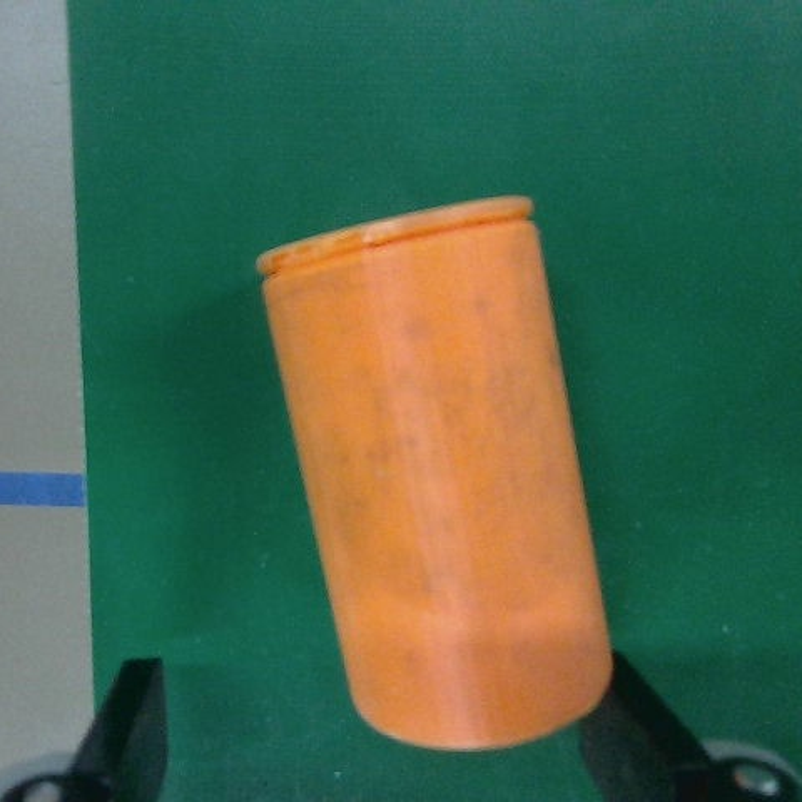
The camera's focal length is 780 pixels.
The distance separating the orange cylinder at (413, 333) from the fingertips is 8 cm.
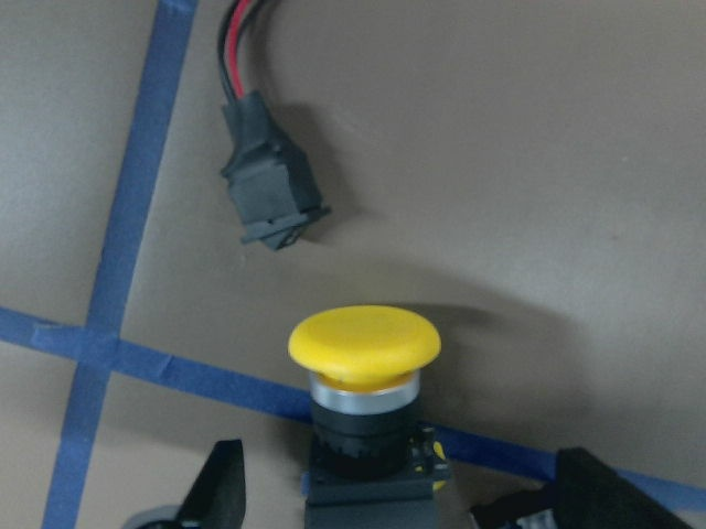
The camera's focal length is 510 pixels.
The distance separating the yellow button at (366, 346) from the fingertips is 5 cm.
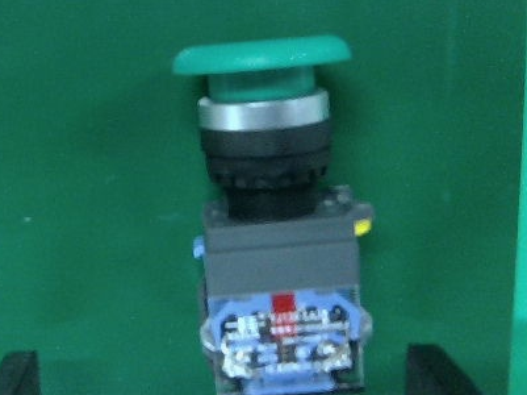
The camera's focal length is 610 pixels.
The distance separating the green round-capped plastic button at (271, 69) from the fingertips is 8 cm.
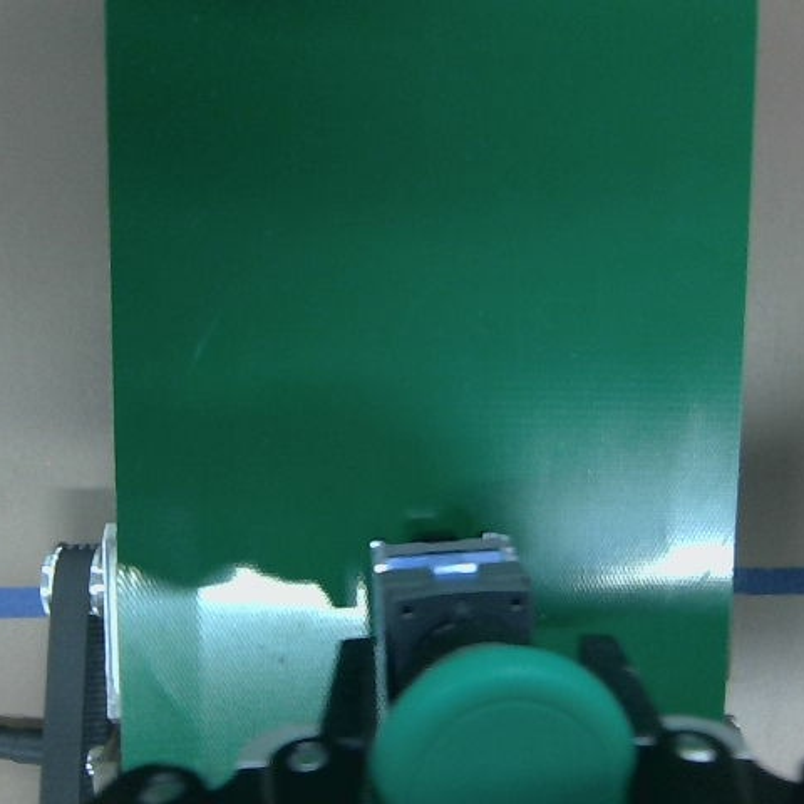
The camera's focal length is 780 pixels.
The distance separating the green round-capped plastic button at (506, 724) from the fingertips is 5 cm.
